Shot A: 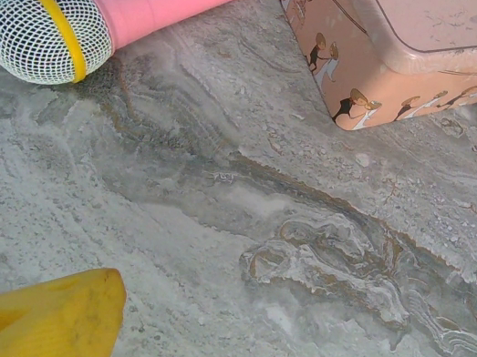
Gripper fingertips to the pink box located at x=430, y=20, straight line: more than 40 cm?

no

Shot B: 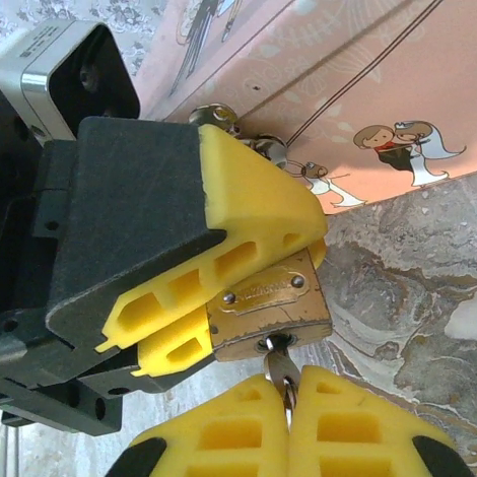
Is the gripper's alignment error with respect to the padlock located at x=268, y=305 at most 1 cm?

no

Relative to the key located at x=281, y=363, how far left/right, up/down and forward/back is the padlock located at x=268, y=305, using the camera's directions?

0.3 cm left, 1.2 cm up, 0.4 cm forward

